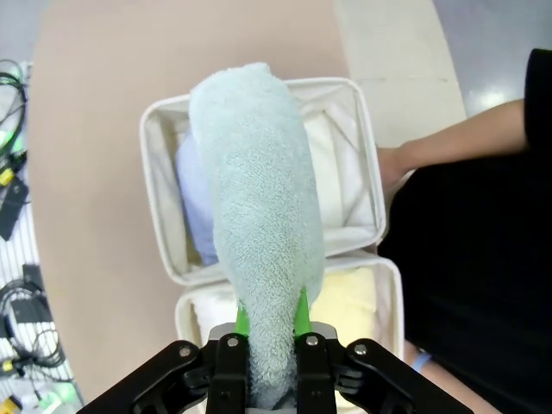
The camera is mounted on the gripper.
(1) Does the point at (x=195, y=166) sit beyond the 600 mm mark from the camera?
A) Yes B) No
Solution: B
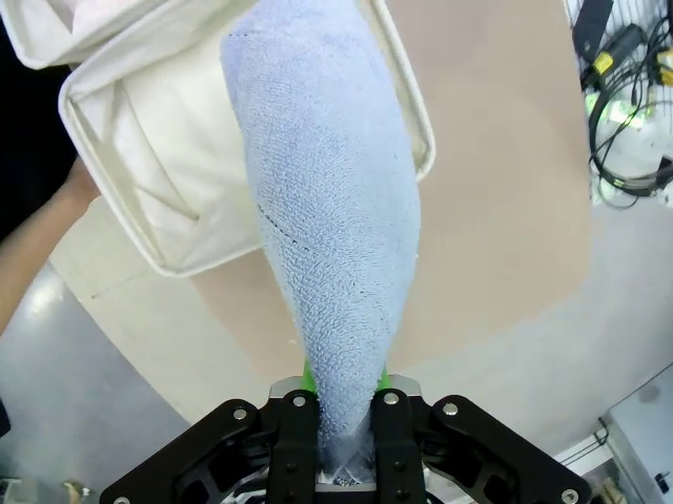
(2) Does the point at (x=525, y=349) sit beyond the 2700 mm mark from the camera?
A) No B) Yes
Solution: A
